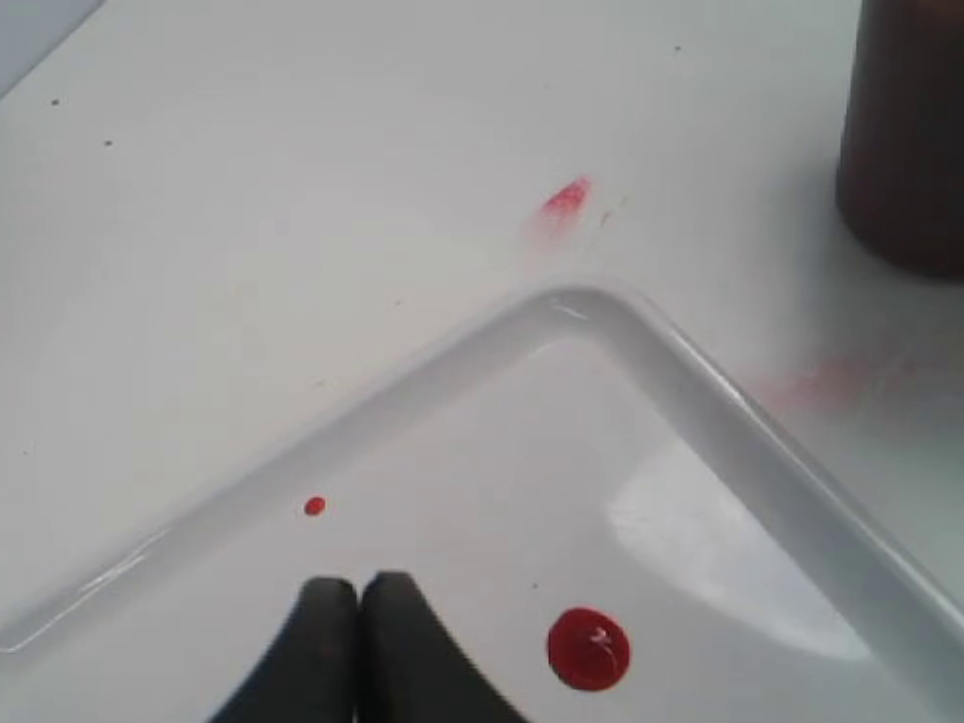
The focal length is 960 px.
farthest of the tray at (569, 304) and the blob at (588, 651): the tray
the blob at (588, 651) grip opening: 0.8 in
